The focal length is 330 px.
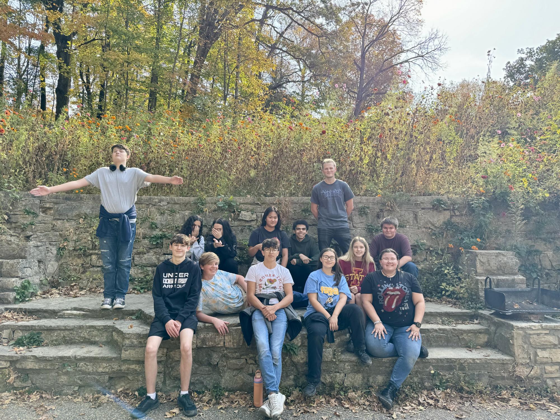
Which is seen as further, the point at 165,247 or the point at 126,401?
the point at 165,247

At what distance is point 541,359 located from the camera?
11.2 feet

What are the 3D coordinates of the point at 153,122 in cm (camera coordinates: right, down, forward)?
(-254, -176, 667)

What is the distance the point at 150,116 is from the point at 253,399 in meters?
6.54

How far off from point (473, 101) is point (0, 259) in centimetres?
828

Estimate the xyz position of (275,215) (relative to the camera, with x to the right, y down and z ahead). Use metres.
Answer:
(-0.06, 0.07, 4.31)

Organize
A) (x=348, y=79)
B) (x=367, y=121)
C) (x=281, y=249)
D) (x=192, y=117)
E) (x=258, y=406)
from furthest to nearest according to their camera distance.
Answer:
(x=348, y=79)
(x=192, y=117)
(x=367, y=121)
(x=281, y=249)
(x=258, y=406)

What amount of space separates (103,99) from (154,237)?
1060cm

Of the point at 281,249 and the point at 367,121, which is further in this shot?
the point at 367,121

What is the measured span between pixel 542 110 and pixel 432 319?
6.25 meters

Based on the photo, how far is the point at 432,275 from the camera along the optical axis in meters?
4.88

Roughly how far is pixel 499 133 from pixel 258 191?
15.0 ft

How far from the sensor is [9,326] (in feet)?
11.7

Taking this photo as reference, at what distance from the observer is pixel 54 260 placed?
4.76 metres

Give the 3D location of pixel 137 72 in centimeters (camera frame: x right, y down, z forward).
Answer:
(-461, -443, 1071)

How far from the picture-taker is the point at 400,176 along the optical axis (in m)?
5.66

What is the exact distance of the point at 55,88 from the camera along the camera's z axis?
42.4 ft

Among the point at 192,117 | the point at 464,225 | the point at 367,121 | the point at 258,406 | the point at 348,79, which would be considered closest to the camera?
the point at 258,406

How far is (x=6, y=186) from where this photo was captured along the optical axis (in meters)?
4.57

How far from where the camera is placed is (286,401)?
121 inches

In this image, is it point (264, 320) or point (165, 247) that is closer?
point (264, 320)

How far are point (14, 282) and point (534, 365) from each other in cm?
605

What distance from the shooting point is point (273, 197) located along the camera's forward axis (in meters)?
5.22
